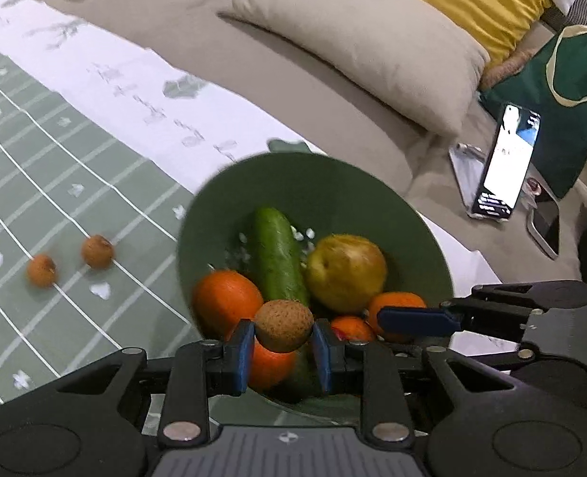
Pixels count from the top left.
Prompt: What is the depth value of the point at 385,211? [cm] Reply in plain English.
Response: The depth of the point at 385,211 is 28.3 centimeters.

Prompt: How far away from the viewer does the point at 513,52 sit? [cm] Reply in plain English.
Response: Along the camera's viewing axis, the point at 513,52 is 65.2 centimeters out.

Prompt: How far back from the lens is the point at 547,23? [cm] Reply in plain English.
Response: The point at 547,23 is at a depth of 63.5 centimeters.

Prompt: the point at 140,394 or the point at 132,70 nearer to camera
Reply in plain English.
Response: Looking at the point at 140,394 and the point at 132,70, the camera sits closer to the point at 140,394.

Prompt: What's the distance to the point at 187,258 from the camera position? [cm] Reply in plain English.
Response: Measured from the camera, the point at 187,258 is 20.8 centimeters away.

Prompt: Between the point at 140,394 and the point at 187,258, how far is it? [cm] Reply in plain English.
Response: Measured point to point, the point at 187,258 and the point at 140,394 are 13.2 centimeters apart.

Prompt: What's the camera depth reading for the point at 250,81? [cm] Reply in plain English.
Response: Looking through the camera, the point at 250,81 is about 43.9 centimeters away.

